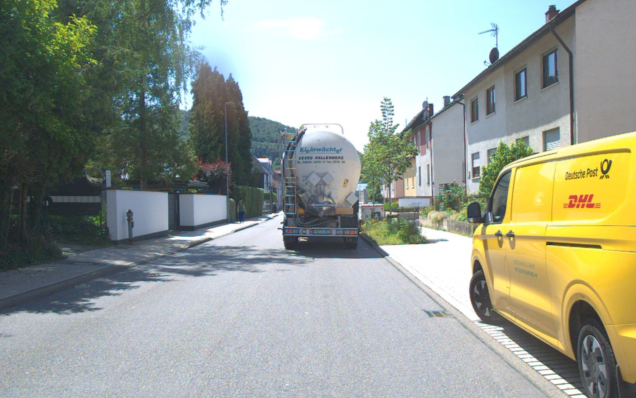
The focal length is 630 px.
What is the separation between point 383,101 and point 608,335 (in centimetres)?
2111

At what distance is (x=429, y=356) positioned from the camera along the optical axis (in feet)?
20.8

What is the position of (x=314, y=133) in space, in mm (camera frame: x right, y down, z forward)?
(-94, -1882, 18959)

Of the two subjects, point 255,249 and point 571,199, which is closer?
point 571,199

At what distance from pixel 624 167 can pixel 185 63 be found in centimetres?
2194

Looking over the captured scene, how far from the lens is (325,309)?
9.13 meters

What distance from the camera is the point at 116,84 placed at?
15119mm

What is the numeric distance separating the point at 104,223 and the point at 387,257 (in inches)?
376

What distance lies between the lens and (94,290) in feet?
36.9

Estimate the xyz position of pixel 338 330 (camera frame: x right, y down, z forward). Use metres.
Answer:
(0.25, 1.52, 7.61)

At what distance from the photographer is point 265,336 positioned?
721 cm

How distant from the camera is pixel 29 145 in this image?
46.5 ft

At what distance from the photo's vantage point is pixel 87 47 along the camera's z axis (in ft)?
47.7

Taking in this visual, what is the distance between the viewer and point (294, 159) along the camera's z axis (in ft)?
61.9

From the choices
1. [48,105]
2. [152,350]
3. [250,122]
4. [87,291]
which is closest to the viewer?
[152,350]

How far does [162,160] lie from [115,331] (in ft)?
81.2

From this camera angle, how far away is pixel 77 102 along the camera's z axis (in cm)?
1355

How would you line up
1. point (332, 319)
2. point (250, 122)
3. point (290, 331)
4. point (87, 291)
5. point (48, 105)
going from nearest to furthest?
point (290, 331) → point (332, 319) → point (87, 291) → point (48, 105) → point (250, 122)

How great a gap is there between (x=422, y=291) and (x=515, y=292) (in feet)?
14.9

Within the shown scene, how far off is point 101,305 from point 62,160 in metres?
7.37

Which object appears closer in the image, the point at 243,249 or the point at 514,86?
the point at 243,249

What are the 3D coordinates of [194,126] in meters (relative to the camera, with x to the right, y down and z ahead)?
(-10.70, -5.97, 54.46)

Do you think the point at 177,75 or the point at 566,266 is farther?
the point at 177,75
